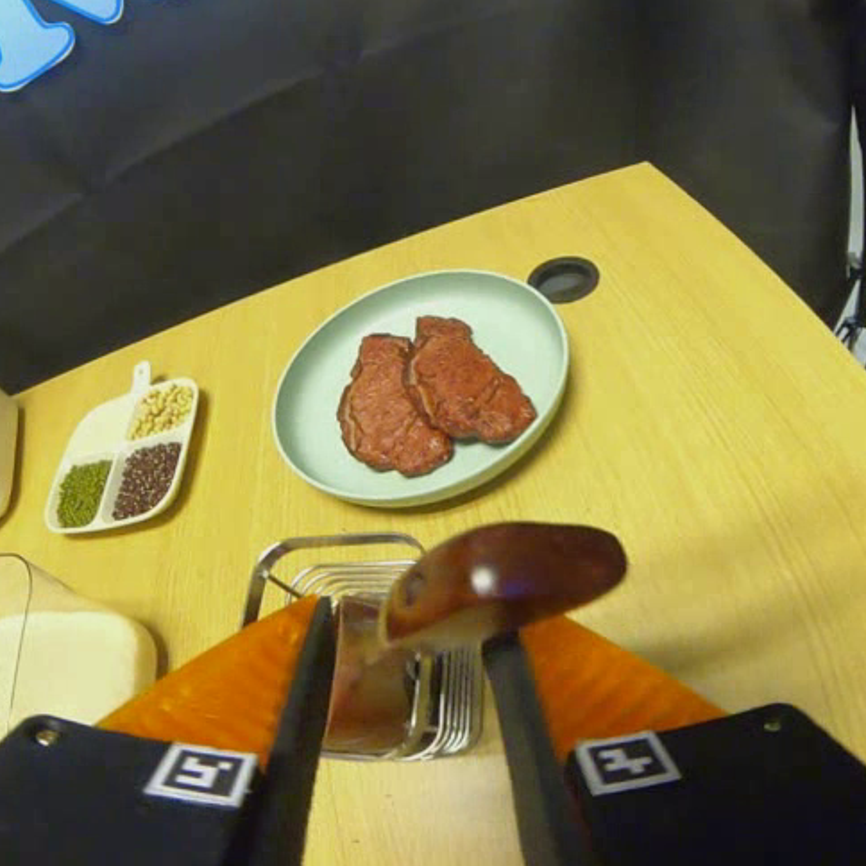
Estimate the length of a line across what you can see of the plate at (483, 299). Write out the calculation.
True size: about 19.9 cm
Edges: (279, 447), (565, 333)
Apparent size = sqrt((565 - 279)^2 + (447 - 333)^2) = 308 px
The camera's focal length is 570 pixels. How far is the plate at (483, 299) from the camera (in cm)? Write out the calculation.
Depth = focal length * true size / apparent size = 570 * 19.9 / 308 = 36.8 cm
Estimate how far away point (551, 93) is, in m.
0.513
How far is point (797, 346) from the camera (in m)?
0.282
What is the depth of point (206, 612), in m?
0.309
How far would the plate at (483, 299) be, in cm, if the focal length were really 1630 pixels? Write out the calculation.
Depth = focal length * true size / apparent size = 1630 * 19.9 / 308 = 105.3 cm
